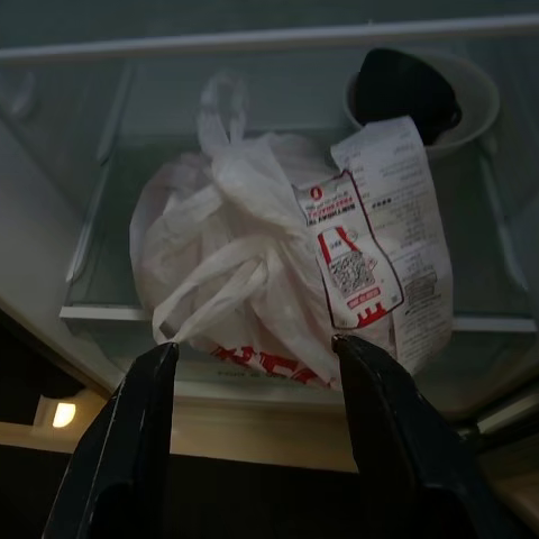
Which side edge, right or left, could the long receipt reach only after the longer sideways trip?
left

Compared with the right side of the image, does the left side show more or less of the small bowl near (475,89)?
less

